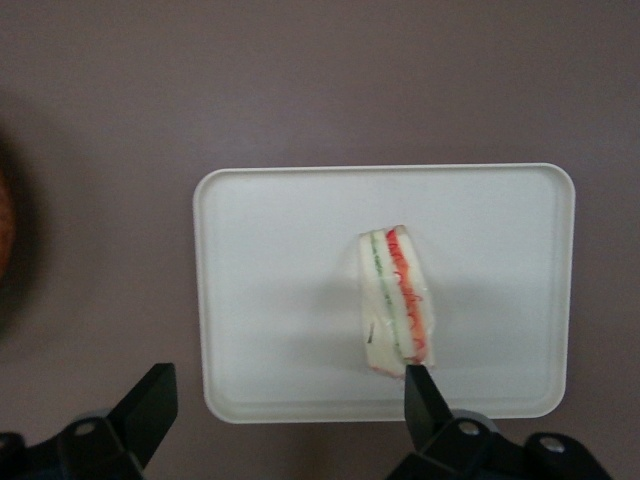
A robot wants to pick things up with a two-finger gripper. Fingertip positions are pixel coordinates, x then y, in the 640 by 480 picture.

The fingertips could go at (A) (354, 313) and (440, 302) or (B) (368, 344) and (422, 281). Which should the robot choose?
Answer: A

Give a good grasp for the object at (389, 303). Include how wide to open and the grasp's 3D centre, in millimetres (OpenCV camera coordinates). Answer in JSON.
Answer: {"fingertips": [[355, 324], [435, 301]], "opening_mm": 85, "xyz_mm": [75, 70, 400]}

